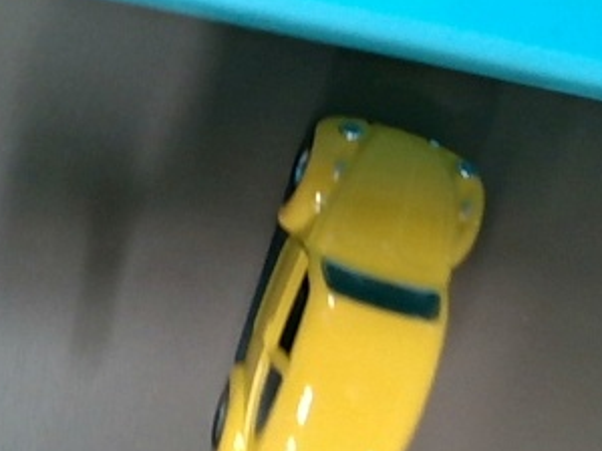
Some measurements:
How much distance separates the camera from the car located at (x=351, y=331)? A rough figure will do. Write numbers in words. eighteen centimetres
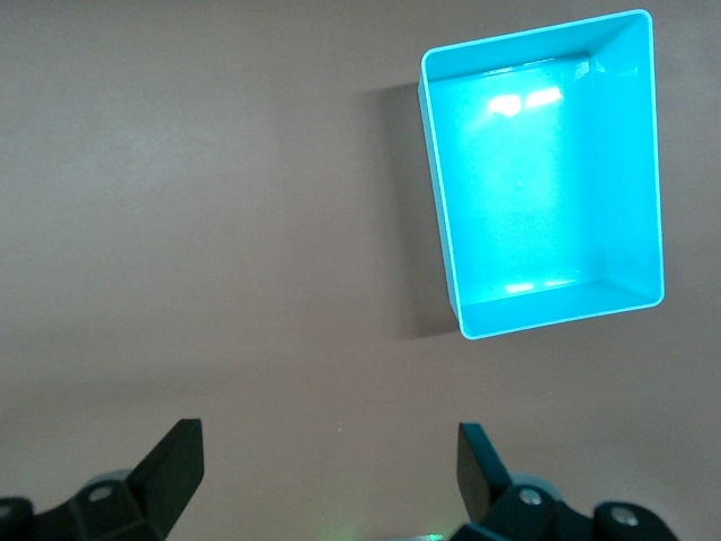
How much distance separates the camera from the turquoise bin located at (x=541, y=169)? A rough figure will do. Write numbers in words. fifty-eight centimetres
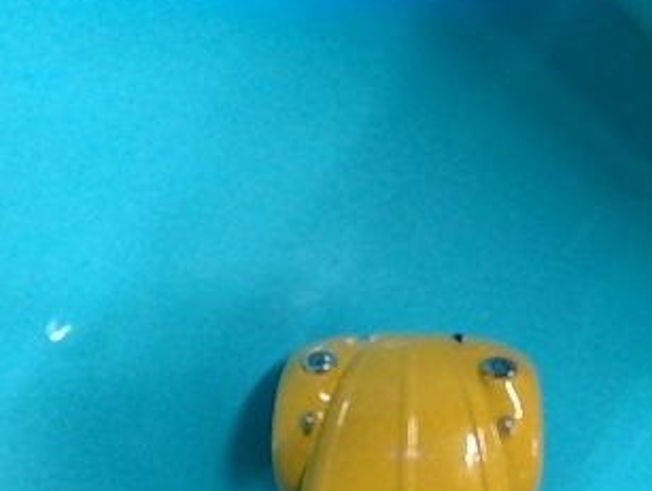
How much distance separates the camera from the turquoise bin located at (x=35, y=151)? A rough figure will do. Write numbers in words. sixteen centimetres
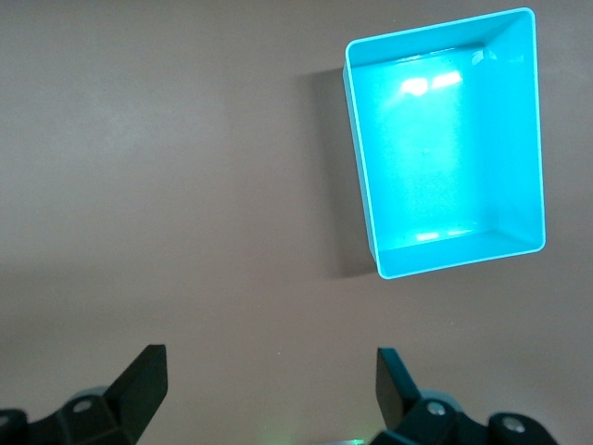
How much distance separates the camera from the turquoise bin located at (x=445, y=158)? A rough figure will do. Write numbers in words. fifty-eight centimetres
